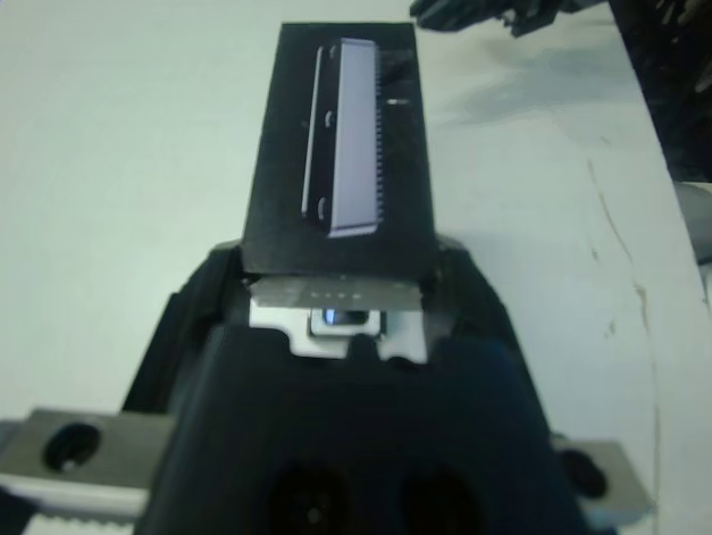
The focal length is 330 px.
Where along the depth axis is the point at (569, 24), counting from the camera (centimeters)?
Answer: The point at (569, 24) sits about 32.0 cm away.
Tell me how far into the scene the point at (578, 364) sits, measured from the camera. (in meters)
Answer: Somewhere near 0.212 m.
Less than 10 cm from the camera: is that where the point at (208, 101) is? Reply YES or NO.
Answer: NO.
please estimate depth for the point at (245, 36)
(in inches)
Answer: Looks like 13.6 in.
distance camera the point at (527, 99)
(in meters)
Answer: It's 0.292 m away.
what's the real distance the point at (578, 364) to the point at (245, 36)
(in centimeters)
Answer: About 41.4 cm, straight-line.
